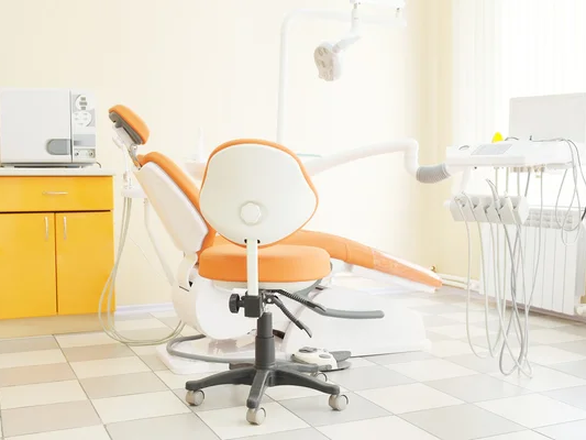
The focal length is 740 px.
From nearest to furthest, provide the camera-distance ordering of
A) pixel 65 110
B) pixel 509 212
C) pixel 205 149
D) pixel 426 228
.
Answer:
pixel 509 212
pixel 65 110
pixel 205 149
pixel 426 228

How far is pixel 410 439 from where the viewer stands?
2.35m

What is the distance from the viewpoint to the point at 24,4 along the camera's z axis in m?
4.29

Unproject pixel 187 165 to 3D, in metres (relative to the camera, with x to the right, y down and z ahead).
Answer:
(-0.51, -0.26, 3.52)

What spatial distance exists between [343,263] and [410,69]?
256cm

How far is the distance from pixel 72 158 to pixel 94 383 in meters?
1.46

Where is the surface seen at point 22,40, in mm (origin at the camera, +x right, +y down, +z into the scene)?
(-1581, -1051, 4281)

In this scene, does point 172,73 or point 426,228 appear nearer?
point 172,73

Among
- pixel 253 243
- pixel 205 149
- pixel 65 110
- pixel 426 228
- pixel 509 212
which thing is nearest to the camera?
pixel 253 243

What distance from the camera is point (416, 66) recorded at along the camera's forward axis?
5.49 meters

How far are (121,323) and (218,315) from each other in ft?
4.38

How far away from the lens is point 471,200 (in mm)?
3151

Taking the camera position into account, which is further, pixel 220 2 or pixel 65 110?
pixel 220 2

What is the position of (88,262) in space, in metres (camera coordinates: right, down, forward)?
(-1.12, 0.23, 4.01)

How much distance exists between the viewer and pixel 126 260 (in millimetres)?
4581

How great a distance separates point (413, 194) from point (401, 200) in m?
0.12

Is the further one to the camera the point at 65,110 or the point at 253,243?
the point at 65,110

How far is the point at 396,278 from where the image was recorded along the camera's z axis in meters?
3.48

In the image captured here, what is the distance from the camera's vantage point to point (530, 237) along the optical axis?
4507 millimetres

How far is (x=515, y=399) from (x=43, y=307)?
2.46 m

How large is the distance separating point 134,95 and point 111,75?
0.59 ft

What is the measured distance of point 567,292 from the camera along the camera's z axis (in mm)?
4208

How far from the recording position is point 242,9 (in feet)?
16.0
